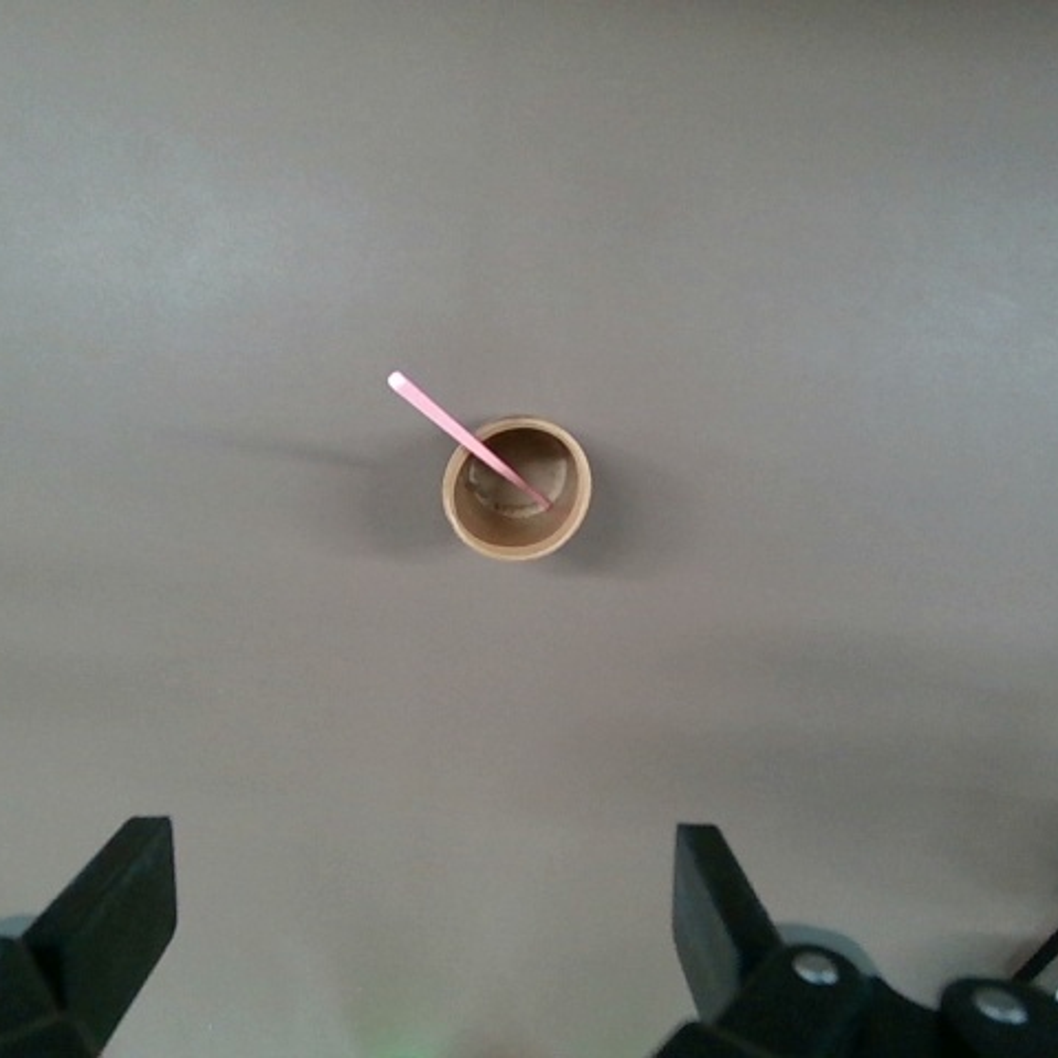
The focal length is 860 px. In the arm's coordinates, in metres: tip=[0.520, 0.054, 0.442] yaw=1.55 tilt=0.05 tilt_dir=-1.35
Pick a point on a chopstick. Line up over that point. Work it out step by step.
Chopstick: pixel (450, 426)
Where the gripper would land: (495, 536)
Gap right in the picture ~ -0.017 m
Gap up in the picture ~ 0.079 m
Picture right, in the arm's axes = (cos(yaw), sin(yaw)) = (cos(1.55), sin(1.55)) = (0.021, 1.000)
Picture up, in the arm's axes = (-sin(yaw), cos(yaw)) = (-1.000, 0.021)
Move = gap right * picture right + gap up * picture up = -0.017 * (0.021, 1.000) + 0.079 * (-1.000, 0.021) = (-0.079, -0.015) m
Goal = tip + move = (0.520, 0.054) + (-0.079, -0.015) = (0.441, 0.039) m
Distance to move = sqrt((-0.079)**2 + (-0.015)**2) = 0.080 m
Lined up before the move (within 0.02 m)? 0.080 >= 0.02, so no
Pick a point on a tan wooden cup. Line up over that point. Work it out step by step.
Tan wooden cup: pixel (521, 488)
Where the gripper would land: (495, 536)
Gap right in the picture ~ 0.018 m
Gap up in the picture ~ 0.039 m
Picture right, in the arm's axes = (cos(yaw), sin(yaw)) = (cos(1.55), sin(1.55)) = (0.021, 1.000)
Picture up, in the arm's axes = (-sin(yaw), cos(yaw)) = (-1.000, 0.021)
Move = gap right * picture right + gap up * picture up = 0.018 * (0.021, 1.000) + 0.039 * (-1.000, 0.021) = (-0.039, 0.019) m
Goal = tip + move = (0.520, 0.054) + (-0.039, 0.019) = (0.481, 0.073) m
Distance to move = sqrt((-0.039)**2 + 0.019**2) = 0.043 m
Lined up before the move (within 0.02 m)? 0.043 >= 0.02, so no
